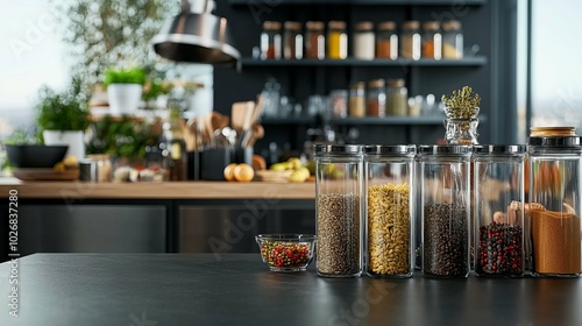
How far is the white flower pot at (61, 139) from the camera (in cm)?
431.6
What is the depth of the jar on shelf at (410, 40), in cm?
580.9
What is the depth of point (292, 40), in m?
5.805
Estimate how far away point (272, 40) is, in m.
5.832
